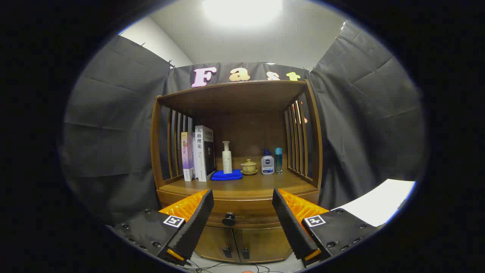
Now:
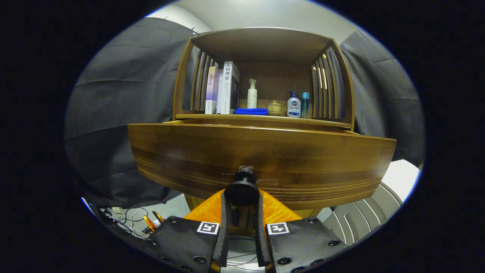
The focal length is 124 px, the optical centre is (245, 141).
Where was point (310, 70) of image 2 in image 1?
[284, 117]
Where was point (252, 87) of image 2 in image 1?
[226, 149]
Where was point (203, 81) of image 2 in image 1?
[177, 145]
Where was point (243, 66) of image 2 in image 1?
[217, 120]
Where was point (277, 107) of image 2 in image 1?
[251, 168]
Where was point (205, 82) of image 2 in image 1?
[179, 146]
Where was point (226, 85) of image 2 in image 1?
[200, 154]
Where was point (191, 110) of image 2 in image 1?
[171, 177]
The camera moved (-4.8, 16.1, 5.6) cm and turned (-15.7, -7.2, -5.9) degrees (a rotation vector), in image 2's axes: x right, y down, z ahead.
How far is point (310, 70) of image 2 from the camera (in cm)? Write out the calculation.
Same point in image 1: (284, 117)
Lens distortion: too large to triangulate
Depth ≈ 51.8 cm
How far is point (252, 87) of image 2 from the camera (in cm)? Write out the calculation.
Same point in image 1: (226, 149)
Lens distortion: too large to triangulate
Depth ≈ 52.8 cm
